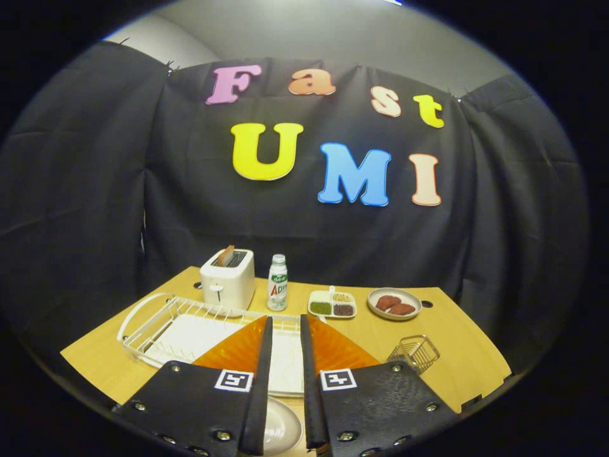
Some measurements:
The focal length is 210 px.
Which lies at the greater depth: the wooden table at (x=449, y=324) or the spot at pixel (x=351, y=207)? the spot at pixel (x=351, y=207)
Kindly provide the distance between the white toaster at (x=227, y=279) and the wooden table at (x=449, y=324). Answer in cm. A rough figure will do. 71 cm
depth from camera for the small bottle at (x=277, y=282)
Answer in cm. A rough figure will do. 54 cm
